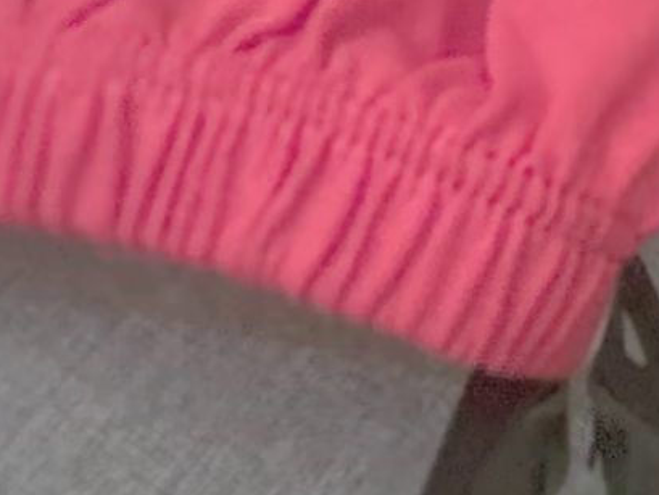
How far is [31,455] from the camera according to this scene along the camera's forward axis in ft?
0.37

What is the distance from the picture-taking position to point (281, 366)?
114mm

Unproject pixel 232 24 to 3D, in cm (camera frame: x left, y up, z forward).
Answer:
(1.0, 2.5, 9.3)

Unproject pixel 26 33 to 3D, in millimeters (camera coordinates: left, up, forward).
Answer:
(32, 24, 99)

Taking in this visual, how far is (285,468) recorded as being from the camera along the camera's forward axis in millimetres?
110

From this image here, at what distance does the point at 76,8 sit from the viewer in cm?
9.8

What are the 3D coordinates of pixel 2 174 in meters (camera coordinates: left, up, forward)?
(0.032, 0.008, 0.094)

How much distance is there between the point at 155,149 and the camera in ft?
0.29

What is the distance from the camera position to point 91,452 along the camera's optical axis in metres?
0.11

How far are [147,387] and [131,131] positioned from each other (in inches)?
1.48

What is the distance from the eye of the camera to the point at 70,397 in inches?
4.50

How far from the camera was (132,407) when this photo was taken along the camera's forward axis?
0.372 feet

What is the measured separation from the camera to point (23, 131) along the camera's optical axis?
0.309 ft
